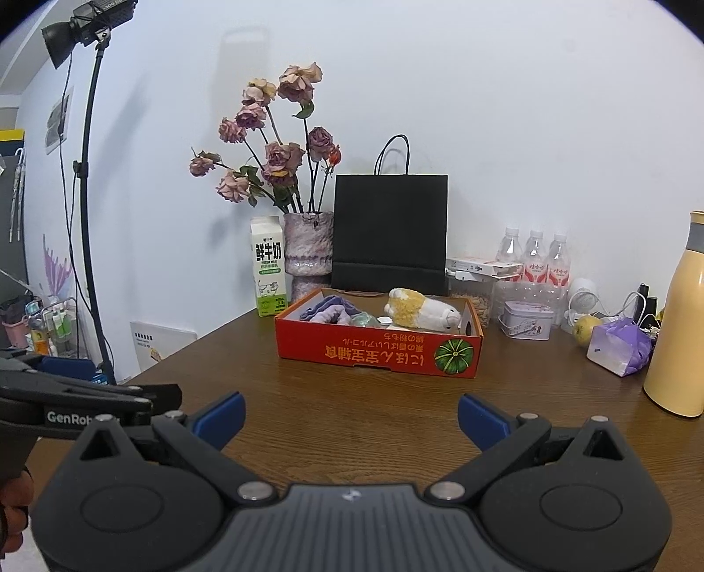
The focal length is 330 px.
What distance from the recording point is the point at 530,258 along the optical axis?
0.688 meters

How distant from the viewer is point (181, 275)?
1030 millimetres

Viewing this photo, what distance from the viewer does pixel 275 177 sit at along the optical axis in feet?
2.040

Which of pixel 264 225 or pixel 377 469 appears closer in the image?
pixel 377 469

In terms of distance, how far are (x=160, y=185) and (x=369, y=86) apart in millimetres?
783

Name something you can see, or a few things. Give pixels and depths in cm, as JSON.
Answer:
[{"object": "yellow-and-white plush toy", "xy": [420, 312], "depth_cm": 50.8}, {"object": "purple cloth", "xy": [328, 310], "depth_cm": 56.0}, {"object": "red cardboard box", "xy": [378, 352], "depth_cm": 49.9}]

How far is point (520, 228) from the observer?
27.29 inches

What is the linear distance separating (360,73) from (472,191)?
427 mm

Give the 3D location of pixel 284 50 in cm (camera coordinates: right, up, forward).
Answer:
(-20.1, 77.5, 70.0)

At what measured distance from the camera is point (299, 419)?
0.385 meters

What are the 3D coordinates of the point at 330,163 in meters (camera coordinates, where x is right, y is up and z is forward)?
(-0.042, 0.288, 0.565)

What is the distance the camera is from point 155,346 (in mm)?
1170

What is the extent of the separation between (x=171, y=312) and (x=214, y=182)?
1.692ft

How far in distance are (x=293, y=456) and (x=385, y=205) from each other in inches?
21.07

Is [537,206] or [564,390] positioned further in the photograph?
[537,206]

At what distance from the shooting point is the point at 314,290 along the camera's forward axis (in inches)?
27.58

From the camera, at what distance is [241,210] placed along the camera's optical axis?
893mm

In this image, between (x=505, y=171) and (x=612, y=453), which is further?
(x=505, y=171)
